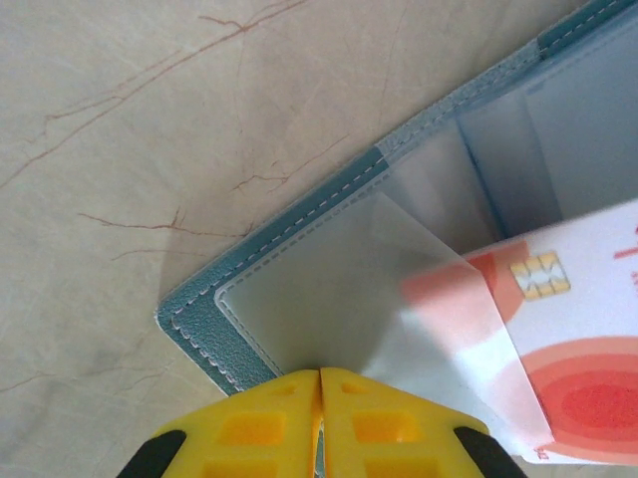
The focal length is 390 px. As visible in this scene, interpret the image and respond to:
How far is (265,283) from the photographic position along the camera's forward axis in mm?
84

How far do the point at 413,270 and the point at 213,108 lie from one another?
0.05 m

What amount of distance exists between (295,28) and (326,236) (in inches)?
1.64

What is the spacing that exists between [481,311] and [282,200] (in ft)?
0.16

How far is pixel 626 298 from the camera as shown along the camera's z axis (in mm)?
76

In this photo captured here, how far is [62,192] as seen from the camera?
70mm

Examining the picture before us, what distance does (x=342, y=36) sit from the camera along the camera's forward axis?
0.257ft

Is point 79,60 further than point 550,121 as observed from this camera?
No

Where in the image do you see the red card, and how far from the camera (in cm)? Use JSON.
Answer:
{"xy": [588, 330], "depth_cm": 8.2}

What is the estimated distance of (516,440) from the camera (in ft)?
0.34

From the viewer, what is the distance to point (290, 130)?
0.261ft

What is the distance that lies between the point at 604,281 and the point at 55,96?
0.350 feet

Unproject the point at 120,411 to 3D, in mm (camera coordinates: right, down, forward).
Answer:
(-41, 37, 82)

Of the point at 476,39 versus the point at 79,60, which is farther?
the point at 476,39

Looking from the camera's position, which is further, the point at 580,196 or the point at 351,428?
the point at 580,196

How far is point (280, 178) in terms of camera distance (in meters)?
0.08

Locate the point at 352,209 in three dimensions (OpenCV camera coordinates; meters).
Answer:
(0.008, -0.007, 0.085)

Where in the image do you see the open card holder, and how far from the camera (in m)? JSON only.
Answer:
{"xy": [300, 289], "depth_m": 0.086}

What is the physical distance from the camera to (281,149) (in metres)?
0.08
